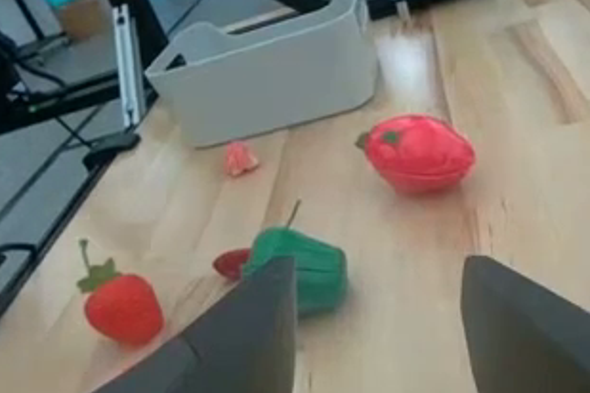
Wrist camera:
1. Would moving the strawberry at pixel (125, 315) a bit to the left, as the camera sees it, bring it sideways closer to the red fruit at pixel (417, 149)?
No.
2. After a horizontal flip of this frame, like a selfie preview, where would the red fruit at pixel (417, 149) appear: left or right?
Left.
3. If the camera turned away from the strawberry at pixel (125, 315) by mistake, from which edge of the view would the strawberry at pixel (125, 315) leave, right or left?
Left.
